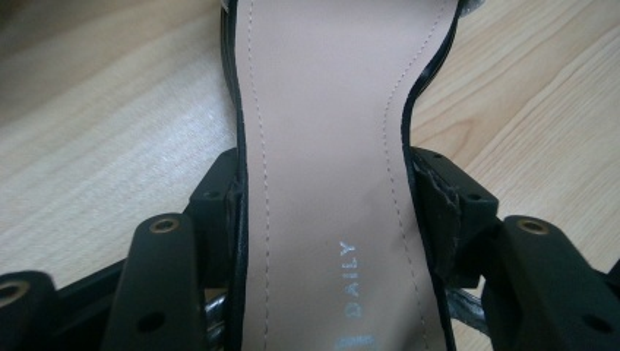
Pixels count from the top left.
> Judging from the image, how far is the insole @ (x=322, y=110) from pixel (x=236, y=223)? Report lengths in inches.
1.6 inches.
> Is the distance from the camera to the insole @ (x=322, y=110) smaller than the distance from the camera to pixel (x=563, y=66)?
Yes.
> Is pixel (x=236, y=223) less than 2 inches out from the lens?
No.
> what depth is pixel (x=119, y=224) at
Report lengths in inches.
4.2 inches.
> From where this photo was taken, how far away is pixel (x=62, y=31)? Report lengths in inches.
4.4 inches.
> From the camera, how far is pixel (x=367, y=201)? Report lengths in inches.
3.4 inches.
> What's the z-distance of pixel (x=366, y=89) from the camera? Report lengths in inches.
3.9 inches.
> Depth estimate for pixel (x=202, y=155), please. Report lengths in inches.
4.6 inches.
